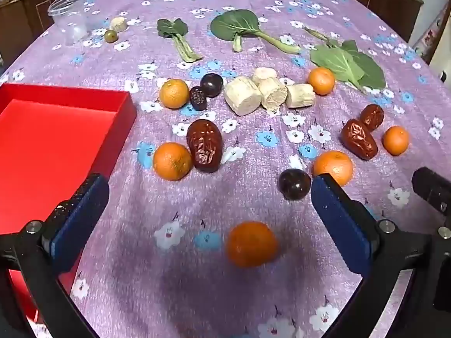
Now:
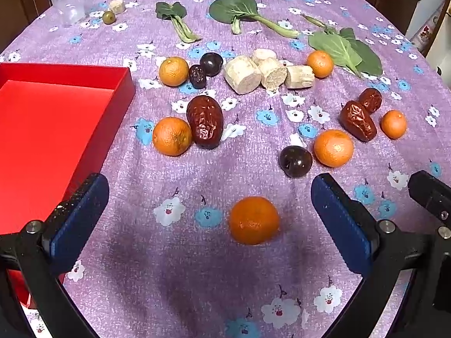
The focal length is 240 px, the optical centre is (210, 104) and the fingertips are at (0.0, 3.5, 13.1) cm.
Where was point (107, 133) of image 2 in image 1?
[108, 157]
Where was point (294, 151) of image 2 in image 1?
[292, 175]
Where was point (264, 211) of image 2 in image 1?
[262, 235]
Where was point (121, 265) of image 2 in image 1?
[123, 285]
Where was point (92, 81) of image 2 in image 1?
[95, 104]
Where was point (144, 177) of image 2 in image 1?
[145, 201]
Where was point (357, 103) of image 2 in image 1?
[358, 122]
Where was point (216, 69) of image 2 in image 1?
[216, 90]
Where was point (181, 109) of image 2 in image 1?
[182, 132]
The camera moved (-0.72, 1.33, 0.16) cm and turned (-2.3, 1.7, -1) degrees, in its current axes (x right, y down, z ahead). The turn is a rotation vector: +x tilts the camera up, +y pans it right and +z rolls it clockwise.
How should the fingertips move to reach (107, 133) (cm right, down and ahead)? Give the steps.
In image 1: (108, 157)
Lens distortion: too large to triangulate
Depth: about 19.5 cm
Right of the camera: about -9.1 cm
Down from the camera: about 2.5 cm
From the fingertips = (right, down, depth) - fingertips = (-9.1, 2.5, 19.5) - (0.0, 3.5, 13.1) = (-9.1, -1.0, 6.4) cm
Between the fingers? no
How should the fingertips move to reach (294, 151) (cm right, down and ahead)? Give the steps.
In image 1: (292, 175)
Lens distortion: too large to triangulate
Depth: about 18.4 cm
Right of the camera: about 6.8 cm
Down from the camera: about 3.8 cm
From the fingertips = (right, down, depth) - fingertips = (6.8, 3.8, 18.4) - (0.0, 3.5, 13.1) = (6.8, 0.3, 5.3) cm
Between the fingers? no
